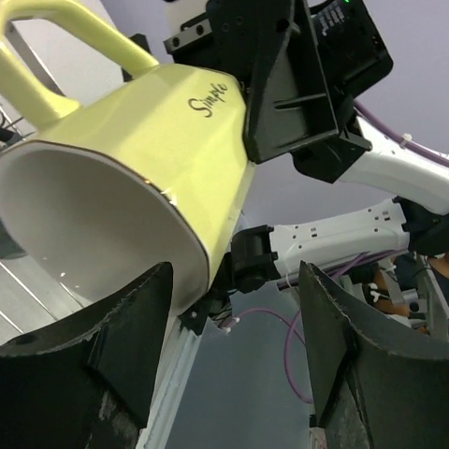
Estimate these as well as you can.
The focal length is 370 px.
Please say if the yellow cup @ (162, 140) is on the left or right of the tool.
To center on the yellow cup @ (162, 140), the arm must translate left.
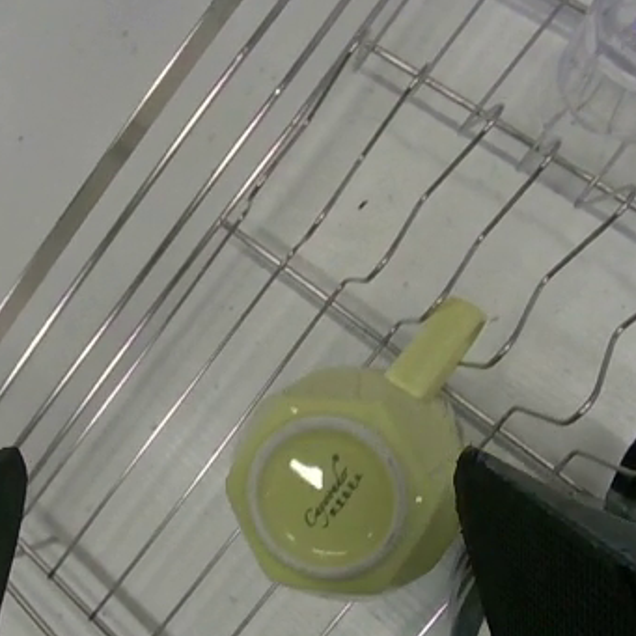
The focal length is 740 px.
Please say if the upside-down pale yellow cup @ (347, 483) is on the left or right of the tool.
To center on the upside-down pale yellow cup @ (347, 483), the arm must translate right.
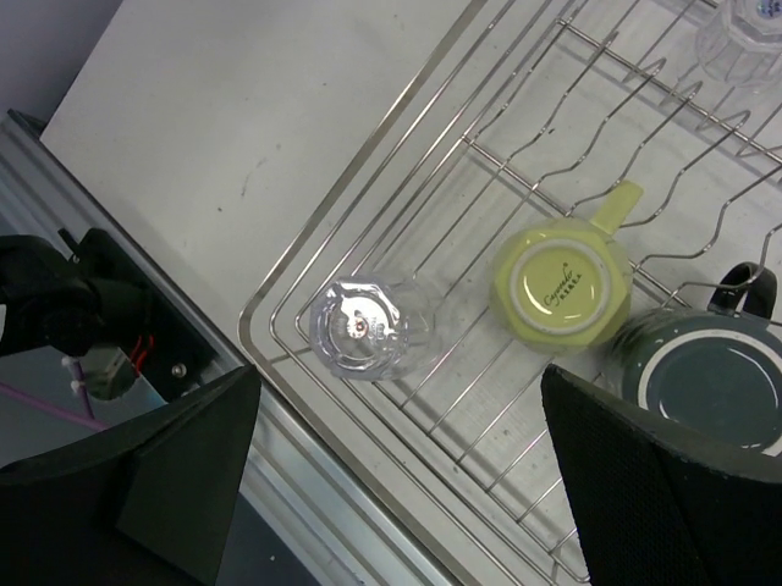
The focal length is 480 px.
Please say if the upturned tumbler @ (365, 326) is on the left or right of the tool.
To center on the upturned tumbler @ (365, 326), the arm must translate left.
